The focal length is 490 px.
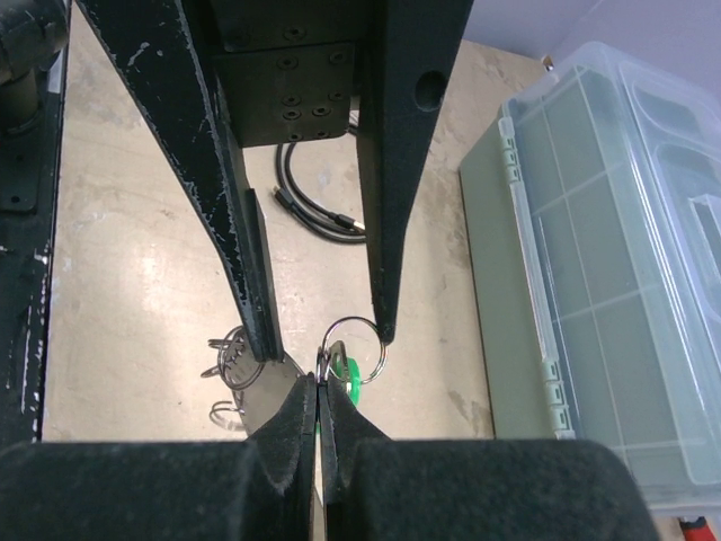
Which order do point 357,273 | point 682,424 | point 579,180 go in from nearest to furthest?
1. point 682,424
2. point 579,180
3. point 357,273

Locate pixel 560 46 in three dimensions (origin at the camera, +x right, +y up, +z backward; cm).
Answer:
(34.0, 38.3, -86.2)

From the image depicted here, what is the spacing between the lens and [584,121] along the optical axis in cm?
46.5

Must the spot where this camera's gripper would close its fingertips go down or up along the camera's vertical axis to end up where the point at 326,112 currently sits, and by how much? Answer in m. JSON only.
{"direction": "up", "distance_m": 0.080}

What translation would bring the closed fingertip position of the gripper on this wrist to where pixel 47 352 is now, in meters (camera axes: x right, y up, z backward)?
(-0.228, -0.035, -0.209)

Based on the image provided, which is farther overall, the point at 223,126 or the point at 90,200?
the point at 90,200

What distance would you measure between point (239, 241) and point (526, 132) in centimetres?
46.3

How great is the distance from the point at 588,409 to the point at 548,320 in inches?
3.20

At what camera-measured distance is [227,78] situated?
0.451 feet

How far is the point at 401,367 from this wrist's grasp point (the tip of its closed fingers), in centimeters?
35.5

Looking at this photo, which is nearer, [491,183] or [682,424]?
[682,424]

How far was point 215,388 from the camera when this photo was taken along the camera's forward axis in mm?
402

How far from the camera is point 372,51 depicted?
12.4 centimetres

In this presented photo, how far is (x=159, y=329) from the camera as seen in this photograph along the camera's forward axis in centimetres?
40.0

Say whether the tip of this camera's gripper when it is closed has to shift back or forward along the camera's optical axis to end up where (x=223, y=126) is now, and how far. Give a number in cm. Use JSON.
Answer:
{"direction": "back", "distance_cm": 2.3}

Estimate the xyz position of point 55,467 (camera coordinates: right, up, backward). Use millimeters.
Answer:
(-20, -13, -31)

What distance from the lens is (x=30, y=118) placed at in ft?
1.317

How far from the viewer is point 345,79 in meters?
0.146

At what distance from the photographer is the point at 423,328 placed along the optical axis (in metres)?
0.523

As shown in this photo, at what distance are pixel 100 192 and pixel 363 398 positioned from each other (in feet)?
1.000

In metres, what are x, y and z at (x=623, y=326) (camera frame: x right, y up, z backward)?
(0.205, -0.044, -0.395)

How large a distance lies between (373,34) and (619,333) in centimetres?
35.6

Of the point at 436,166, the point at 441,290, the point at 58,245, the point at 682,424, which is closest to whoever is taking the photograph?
the point at 682,424

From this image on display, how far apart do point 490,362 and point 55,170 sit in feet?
1.504

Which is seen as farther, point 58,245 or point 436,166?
point 436,166

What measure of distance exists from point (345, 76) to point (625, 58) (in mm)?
453

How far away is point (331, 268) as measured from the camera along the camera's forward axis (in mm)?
500
